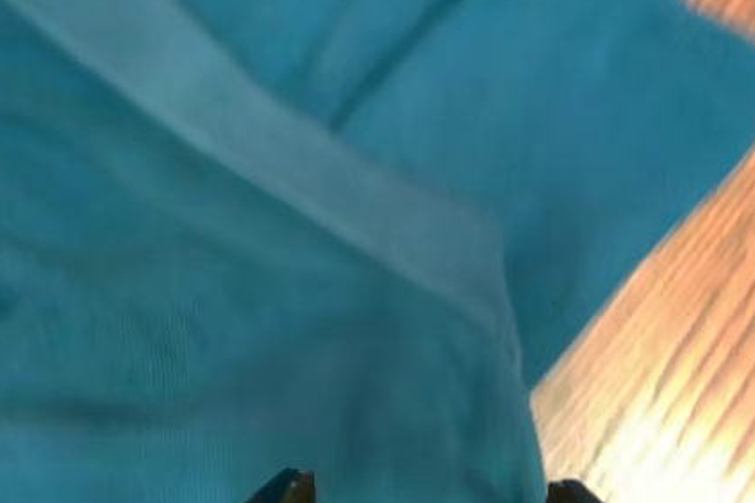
hmm, the cloth near (149, 339)... left of my hand or right? Tell me briefly. From the hand's current position, the cloth near (149, 339) is to the left.
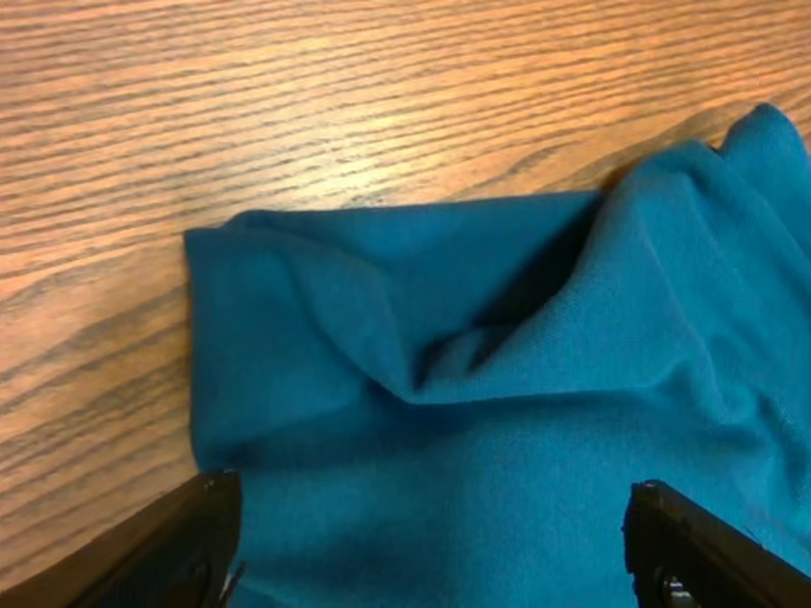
hmm, the cloth near (475, 362)... left of my hand or right? Tell me briefly. From the hand's current position, the cloth near (475, 362) is to the right.
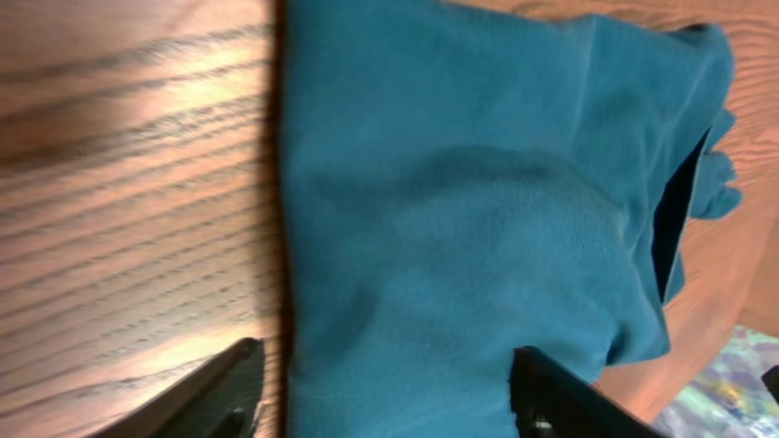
hmm, the cloth near (499, 135)... left of my hand or right? Tell me briefly. From the hand's current position, the cloth near (499, 135) is to the right.
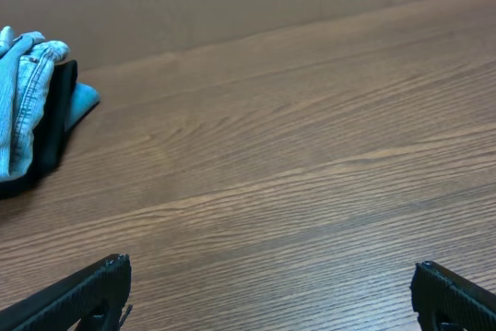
hmm, the cloth near (16, 85)... left of my hand or right? Tell me briefly. From the hand's current position, the cloth near (16, 85) is to the left.
